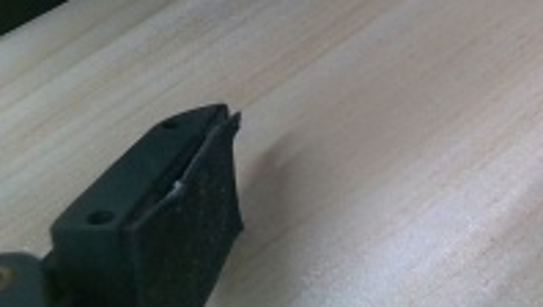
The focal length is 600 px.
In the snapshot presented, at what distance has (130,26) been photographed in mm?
131

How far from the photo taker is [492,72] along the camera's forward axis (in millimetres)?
113

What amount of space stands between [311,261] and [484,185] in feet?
0.11

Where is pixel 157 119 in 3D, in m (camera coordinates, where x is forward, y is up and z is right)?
(0.121, 0.007, -0.021)

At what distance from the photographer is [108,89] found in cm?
12.6

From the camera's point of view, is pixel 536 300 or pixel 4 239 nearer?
pixel 536 300

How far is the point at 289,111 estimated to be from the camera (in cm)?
11.7

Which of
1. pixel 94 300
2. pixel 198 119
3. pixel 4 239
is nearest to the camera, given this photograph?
pixel 94 300

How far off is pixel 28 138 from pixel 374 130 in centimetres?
6.6

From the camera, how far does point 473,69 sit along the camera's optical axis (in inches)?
4.49

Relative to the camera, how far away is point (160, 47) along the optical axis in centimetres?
12.8

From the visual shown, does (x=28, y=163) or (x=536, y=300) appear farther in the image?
(x=28, y=163)

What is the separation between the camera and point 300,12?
0.415 ft

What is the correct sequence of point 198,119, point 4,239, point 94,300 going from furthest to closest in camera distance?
point 4,239
point 198,119
point 94,300

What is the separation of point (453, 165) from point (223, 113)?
43mm

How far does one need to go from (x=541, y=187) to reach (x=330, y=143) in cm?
4.0

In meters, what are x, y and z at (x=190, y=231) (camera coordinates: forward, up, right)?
(0.080, -0.010, -0.010)

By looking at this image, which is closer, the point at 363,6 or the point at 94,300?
the point at 94,300

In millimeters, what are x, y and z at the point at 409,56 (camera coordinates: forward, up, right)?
(118, 20, 28)

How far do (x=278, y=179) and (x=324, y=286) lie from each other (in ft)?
0.07

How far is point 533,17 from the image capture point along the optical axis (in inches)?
4.59

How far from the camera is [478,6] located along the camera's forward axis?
0.12 meters

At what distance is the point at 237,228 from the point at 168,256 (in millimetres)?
33
